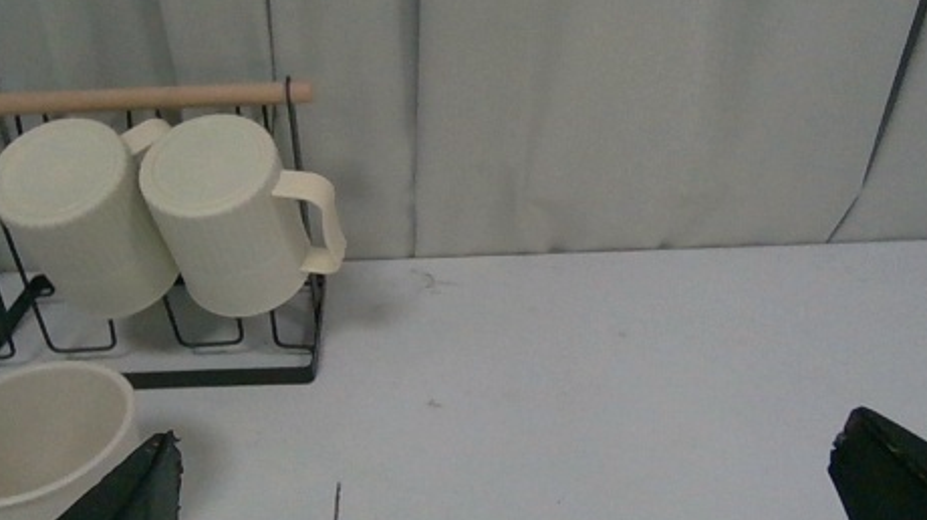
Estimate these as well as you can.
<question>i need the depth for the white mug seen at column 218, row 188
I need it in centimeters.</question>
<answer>about 42.1 centimeters</answer>
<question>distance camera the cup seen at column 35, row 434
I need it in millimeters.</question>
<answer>about 408 millimeters</answer>
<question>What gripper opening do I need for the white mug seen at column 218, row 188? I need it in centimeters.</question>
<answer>about 8.9 centimeters</answer>
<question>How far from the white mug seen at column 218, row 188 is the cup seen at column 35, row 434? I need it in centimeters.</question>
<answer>about 15.7 centimeters</answer>
